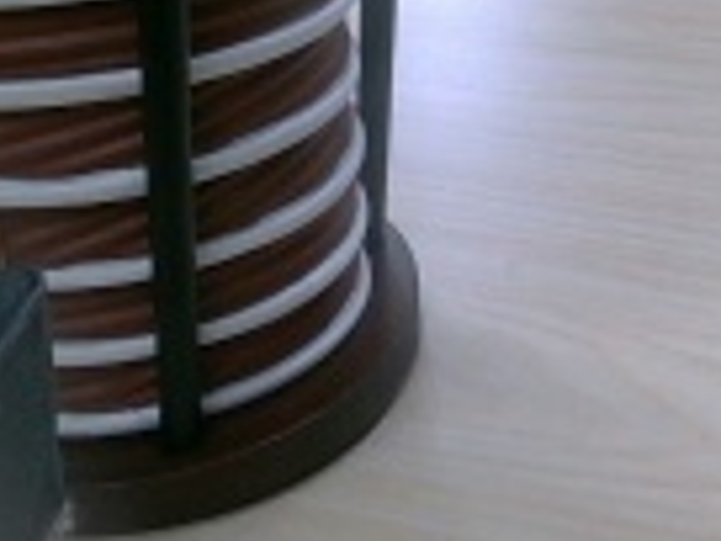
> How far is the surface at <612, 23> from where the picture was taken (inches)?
Around 14.6 in
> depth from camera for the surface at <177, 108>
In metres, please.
Around 0.155 m
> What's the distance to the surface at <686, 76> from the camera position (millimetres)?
Around 332 mm
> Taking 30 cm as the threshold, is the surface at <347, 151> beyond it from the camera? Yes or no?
No
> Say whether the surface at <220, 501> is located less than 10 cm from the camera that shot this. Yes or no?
No
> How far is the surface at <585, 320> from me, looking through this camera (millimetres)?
Around 232 mm
